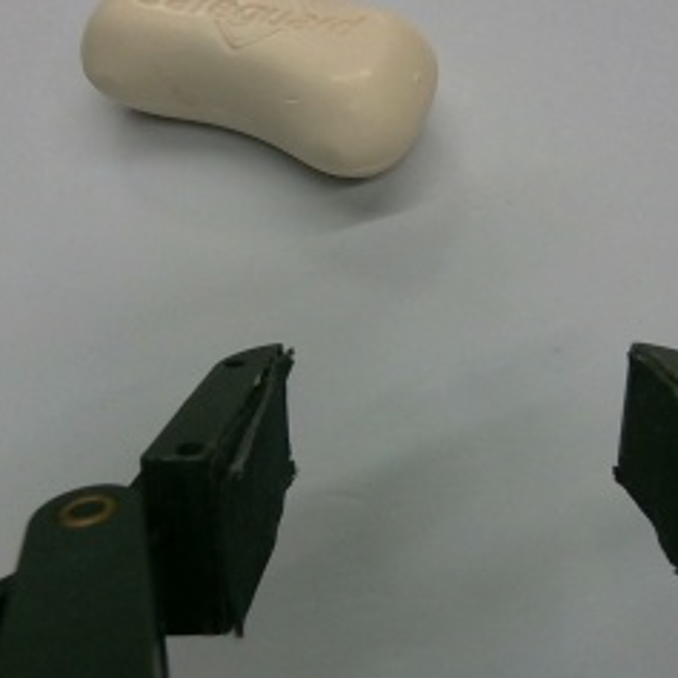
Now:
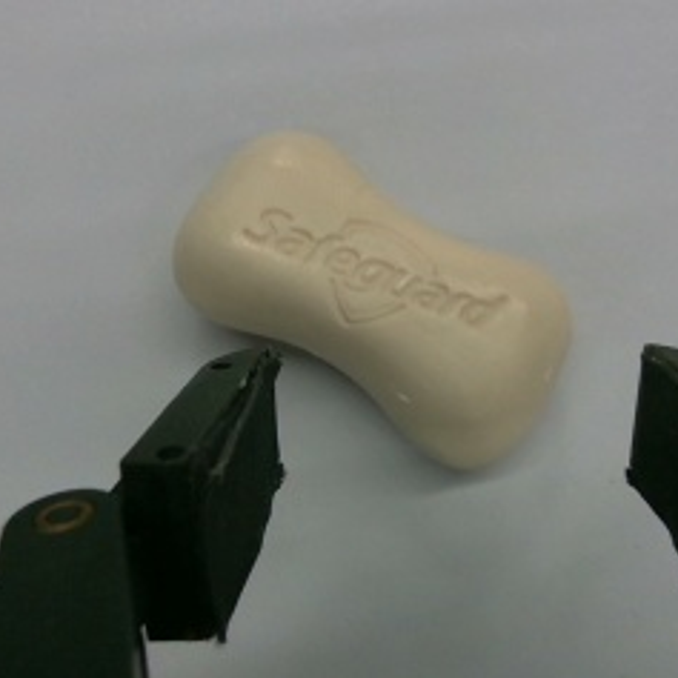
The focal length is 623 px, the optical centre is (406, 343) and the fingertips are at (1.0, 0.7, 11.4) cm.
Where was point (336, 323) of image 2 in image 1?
[224, 53]
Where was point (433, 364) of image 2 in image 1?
[311, 63]
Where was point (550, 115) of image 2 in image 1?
out of view
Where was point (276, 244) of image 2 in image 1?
[166, 3]
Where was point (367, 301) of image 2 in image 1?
[248, 30]
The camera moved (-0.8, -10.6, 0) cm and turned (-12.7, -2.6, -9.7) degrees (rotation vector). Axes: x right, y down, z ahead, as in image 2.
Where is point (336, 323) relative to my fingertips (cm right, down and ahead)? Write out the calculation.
In image 1: (224, 53)
Lens distortion: small
With the camera's turn undone = (224, 53) rotated by (12.7, 2.6, 9.7) degrees = (300, -162)
Parallax in y = -162 - 323 = -485 px
Pixels from centre = -162 - 343 = -505 px
Depth = (focal length × move down - pixels from centre × move ahead) / parallax = (623 × (-10.6) - (-505) × 0) / (-485) = (-6603.8 - 0) / (-485) = -6603.8 / (-485) = 13.6 cm
Right of the camera = (x - centre x) × depth / focal length = (336 - 406) × 13.6 / 623 = -1.5 cm
Down from the camera = (y - centre y) × depth / focal length = (323 - 343) × 13.6 / 623 = -0.4 cm
Offset = (right, down, depth) - fingertips = (-1.5, -0.4, 13.6) - (1.0, 0.7, 11.4) = (-2.5, -1.1, 2.2) cm
Between the fingers? no
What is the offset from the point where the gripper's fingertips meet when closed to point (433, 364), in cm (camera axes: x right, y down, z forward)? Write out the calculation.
In image 1: (311, 63)
Lens distortion: small
With the camera's turn undone = (311, 63) rotated by (12.7, 2.6, 9.7) degrees = (396, -134)
Parallax in y = -134 - 364 = -498 px
Pixels from centre = -134 - 343 = -477 px
Depth = (focal length × move down - pixels from centre × move ahead) / parallax = (623 × (-10.6) - (-477) × 0) / (-498) = (-6603.8 - 0) / (-498) = -6603.8 / (-498) = 13.3 cm
Right of the camera = (x - centre x) × depth / focal length = (433 - 406) × 13.3 / 623 = 0.6 cm
Down from the camera = (y - centre y) × depth / focal length = (364 - 343) × 13.3 / 623 = 0.4 cm
Offset = (right, down, depth) - fingertips = (0.6, 0.4, 13.3) - (1.0, 0.7, 11.4) = (-0.4, -0.3, 1.9) cm
Between the fingers? no
